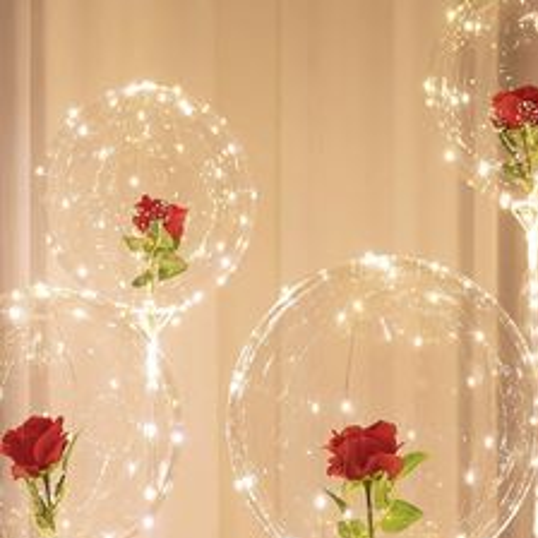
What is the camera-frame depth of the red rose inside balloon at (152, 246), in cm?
391.5
